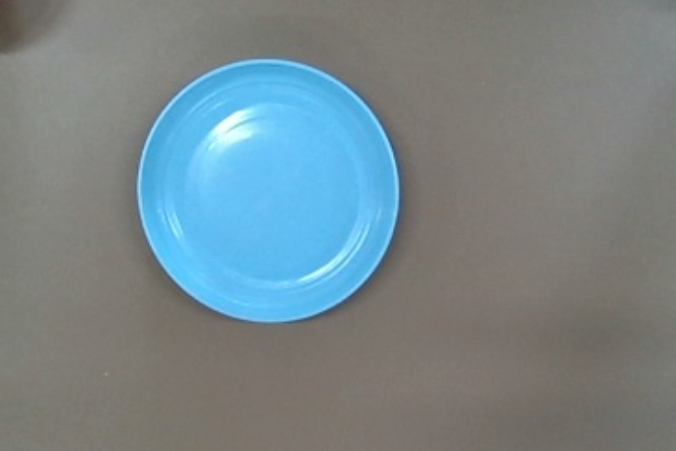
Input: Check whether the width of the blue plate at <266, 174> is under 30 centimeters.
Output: yes
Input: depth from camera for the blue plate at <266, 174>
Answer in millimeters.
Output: 561
